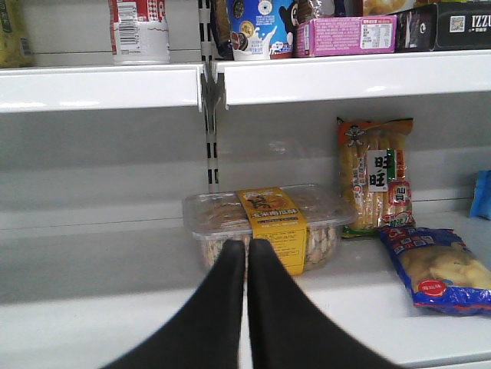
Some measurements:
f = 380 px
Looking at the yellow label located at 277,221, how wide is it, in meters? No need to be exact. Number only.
0.07

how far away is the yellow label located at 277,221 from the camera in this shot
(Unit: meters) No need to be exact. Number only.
0.50

